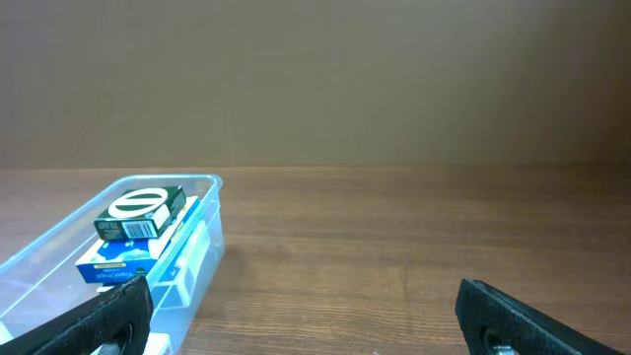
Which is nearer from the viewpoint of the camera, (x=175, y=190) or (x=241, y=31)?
(x=175, y=190)

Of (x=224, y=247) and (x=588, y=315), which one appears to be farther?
(x=224, y=247)

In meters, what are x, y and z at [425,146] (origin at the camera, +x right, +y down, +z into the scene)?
(0.210, -0.056, 0.596)

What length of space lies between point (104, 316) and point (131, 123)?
0.65m

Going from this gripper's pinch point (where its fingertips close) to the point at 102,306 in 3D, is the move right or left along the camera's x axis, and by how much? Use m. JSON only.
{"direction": "left", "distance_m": 0.048}

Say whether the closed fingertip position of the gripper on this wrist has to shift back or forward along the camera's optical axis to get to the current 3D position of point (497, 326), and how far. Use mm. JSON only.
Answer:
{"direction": "back", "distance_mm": 18}

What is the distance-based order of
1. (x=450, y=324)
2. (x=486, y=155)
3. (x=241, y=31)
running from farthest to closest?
1. (x=486, y=155)
2. (x=241, y=31)
3. (x=450, y=324)

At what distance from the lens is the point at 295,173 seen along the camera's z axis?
2.009ft

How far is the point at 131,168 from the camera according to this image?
2.194ft

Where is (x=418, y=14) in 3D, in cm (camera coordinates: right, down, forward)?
(16.6, -25.4, 49.9)

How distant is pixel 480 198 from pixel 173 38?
1.883 feet

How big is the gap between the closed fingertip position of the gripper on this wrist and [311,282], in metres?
0.28

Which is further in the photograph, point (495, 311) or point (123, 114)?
point (123, 114)

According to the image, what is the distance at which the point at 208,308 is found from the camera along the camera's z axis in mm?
330

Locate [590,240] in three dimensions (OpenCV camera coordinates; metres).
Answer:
(0.349, 0.080, 0.398)

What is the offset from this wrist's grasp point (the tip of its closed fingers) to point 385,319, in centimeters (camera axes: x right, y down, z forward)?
(7.1, 10.3, 21.3)

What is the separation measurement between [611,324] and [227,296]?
369mm

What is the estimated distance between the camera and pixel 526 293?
1.073ft

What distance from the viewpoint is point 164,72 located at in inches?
22.56

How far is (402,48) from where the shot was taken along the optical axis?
0.52m

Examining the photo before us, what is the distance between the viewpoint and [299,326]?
0.30 meters

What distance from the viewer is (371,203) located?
502 millimetres

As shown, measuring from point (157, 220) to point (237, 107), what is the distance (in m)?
0.33

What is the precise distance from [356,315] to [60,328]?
0.29m

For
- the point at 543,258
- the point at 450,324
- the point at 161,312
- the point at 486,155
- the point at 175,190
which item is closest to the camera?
the point at 161,312

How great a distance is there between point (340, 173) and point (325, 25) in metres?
0.26

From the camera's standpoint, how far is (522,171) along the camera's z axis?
0.58 m
